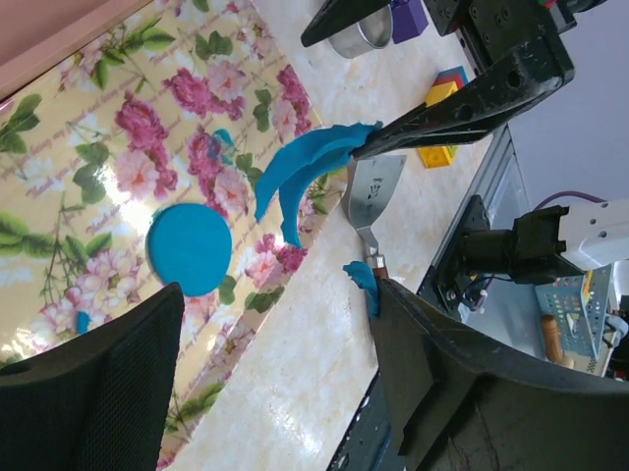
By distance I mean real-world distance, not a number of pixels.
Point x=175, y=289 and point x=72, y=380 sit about 0.068 m from each other.
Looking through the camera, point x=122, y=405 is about 0.086 m away.
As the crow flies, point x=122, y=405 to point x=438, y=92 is 0.564 m.
